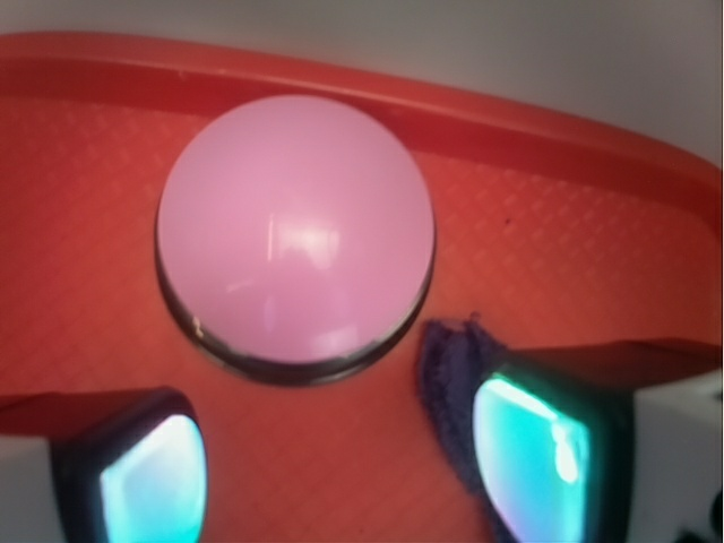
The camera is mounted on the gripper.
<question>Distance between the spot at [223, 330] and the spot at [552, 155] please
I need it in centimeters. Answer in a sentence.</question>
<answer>Measured in 3D, the distance from the spot at [223, 330] to the spot at [552, 155] is 12.7 centimetres.</answer>
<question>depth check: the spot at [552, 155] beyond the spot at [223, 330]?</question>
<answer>yep</answer>
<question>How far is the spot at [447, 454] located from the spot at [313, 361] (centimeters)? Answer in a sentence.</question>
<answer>The segment joining the spot at [447, 454] and the spot at [313, 361] has a length of 5.8 centimetres.</answer>
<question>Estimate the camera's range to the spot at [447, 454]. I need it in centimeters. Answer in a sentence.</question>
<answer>The camera is separated from the spot at [447, 454] by 11.3 centimetres.</answer>
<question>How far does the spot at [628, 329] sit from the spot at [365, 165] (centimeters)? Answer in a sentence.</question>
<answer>The straight-line distance between the spot at [365, 165] and the spot at [628, 329] is 12.0 centimetres.</answer>
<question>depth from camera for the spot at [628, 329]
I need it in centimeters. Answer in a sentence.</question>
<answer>Along the camera's viewing axis, the spot at [628, 329] is 13.5 centimetres out.</answer>
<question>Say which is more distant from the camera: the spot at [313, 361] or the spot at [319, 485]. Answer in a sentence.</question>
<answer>Comparing how far the spot at [313, 361] and the spot at [319, 485] are from the camera, the farther is the spot at [319, 485].</answer>
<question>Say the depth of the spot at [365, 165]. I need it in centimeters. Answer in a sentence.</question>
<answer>Measured from the camera, the spot at [365, 165] is 9.6 centimetres away.</answer>
